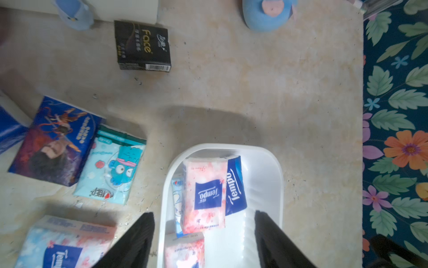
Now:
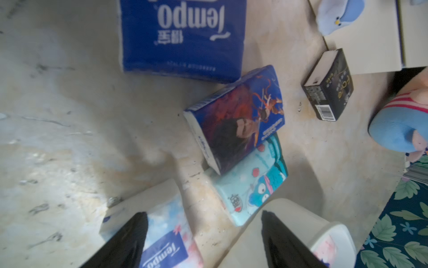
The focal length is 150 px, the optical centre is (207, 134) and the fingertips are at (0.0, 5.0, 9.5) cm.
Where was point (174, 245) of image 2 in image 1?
[61, 252]
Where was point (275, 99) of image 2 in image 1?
[65, 112]
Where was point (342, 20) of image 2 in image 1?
[72, 15]
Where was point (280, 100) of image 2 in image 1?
[70, 109]
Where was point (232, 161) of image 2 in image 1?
[66, 173]
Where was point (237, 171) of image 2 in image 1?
[83, 175]
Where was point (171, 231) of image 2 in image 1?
[47, 248]
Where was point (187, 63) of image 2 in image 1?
out of view
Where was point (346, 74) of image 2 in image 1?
[140, 29]
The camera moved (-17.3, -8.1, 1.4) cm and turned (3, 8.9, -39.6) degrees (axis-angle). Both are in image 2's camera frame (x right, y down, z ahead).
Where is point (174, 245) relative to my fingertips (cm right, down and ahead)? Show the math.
In image 1: (61, 252)
Lens distortion: small
Without the rotation = (61, 252) rotated by (-3, -8.9, 39.6) degrees = (-59, 130)
Parallax in x = -59 - 174 = -233 px
Pixels from centre = -59 - 207 = -266 px
Depth = (focal length * move right - pixels from centre * move ahead) / parallax = (150 * (-17.3) - (-266) * 1.4) / (-233) = (-2595 - (-372.4)) / (-233) = -2222.6 / (-233) = 9.5 cm
Right of the camera ≈ -2.1 cm
Down from the camera ≈ 6.6 cm
Offset = (right, down, depth) - fingertips = (-2.1, 6.6, 9.5) - (0.0, 5.0, 9.5) = (-2.1, 1.6, 0.0) cm
Between the fingers? maybe
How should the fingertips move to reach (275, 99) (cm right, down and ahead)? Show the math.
In image 1: (65, 112)
Lens distortion: small
Without the rotation = (65, 112) rotated by (-3, -8.9, 39.6) degrees = (73, 12)
Parallax in x = 73 - 275 = -202 px
Pixels from centre = 73 - 207 = -134 px
Depth = (focal length * move right - pixels from centre * move ahead) / parallax = (150 * (-17.3) - (-134) * 1.4) / (-202) = (-2595 - (-187.6)) / (-202) = -2407.4 / (-202) = 11.9 cm
Right of the camera ≈ 5.4 cm
Down from the camera ≈ -2.6 cm
Offset = (right, down, depth) - fingertips = (5.4, -2.6, 11.9) - (0.0, 5.0, 9.5) = (5.4, -7.6, 2.4) cm
Between the fingers? no
